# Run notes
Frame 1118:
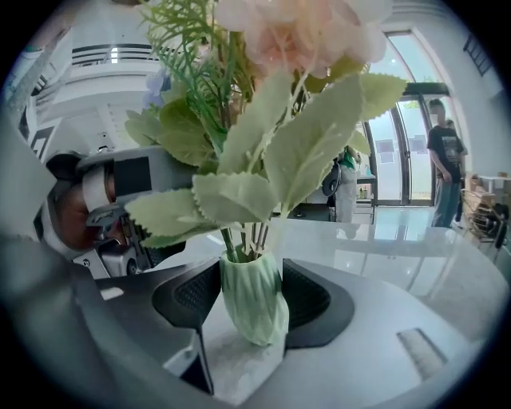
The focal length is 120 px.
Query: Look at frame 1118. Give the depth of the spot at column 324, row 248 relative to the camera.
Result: about 0.25 m
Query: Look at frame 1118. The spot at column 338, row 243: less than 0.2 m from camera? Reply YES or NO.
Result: NO
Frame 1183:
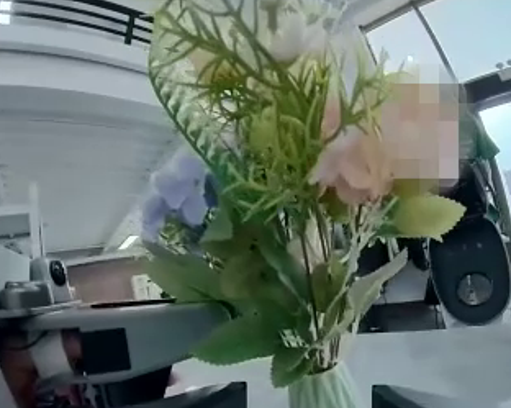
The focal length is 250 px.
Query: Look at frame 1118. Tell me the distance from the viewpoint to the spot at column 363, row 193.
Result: about 1.60 m
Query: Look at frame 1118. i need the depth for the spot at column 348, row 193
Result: about 1.48 m
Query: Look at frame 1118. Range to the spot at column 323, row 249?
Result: about 0.25 m
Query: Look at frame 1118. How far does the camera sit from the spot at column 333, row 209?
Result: about 2.44 m
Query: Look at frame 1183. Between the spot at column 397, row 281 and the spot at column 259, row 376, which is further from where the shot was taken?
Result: the spot at column 397, row 281
